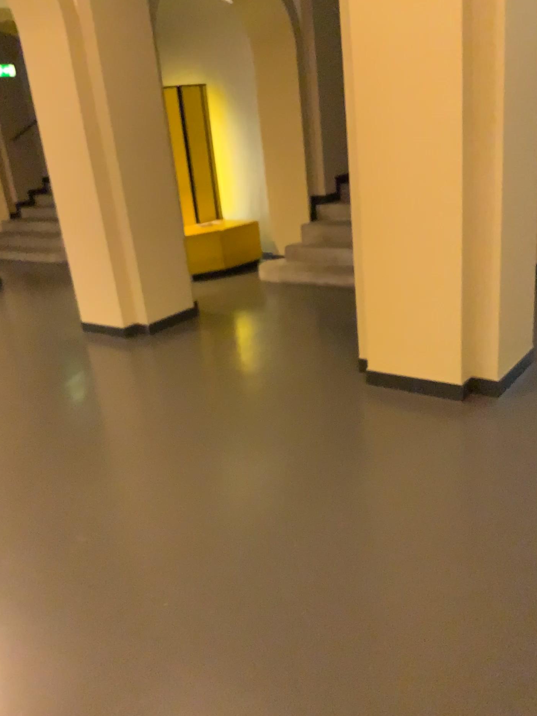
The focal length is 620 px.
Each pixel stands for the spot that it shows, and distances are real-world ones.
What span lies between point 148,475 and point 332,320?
235 cm

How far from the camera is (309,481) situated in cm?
263

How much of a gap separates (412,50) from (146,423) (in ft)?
7.36

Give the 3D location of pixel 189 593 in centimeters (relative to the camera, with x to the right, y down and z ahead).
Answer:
(-26, 78, 205)

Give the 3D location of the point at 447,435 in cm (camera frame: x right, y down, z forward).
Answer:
(83, 36, 288)

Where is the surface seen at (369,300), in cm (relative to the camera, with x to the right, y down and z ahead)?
(55, -32, 338)

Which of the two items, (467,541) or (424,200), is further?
(424,200)

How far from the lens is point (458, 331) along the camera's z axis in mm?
3068

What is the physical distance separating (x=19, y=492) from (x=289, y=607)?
147 centimetres

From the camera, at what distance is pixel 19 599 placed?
212 centimetres

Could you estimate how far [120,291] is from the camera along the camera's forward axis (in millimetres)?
4734

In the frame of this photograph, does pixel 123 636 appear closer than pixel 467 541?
Yes

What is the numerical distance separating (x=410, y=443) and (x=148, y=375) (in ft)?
6.10

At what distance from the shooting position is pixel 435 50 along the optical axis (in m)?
2.71

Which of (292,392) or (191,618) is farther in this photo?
(292,392)

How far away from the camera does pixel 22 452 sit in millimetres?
3162

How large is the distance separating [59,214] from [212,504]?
3.20 meters

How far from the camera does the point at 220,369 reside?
3992mm

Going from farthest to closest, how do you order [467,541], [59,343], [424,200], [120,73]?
[59,343] > [120,73] > [424,200] > [467,541]

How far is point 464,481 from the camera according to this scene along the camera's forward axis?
250 centimetres

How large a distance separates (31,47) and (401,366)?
340cm

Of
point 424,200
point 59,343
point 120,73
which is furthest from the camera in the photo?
point 59,343

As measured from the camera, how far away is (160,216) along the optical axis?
4724mm
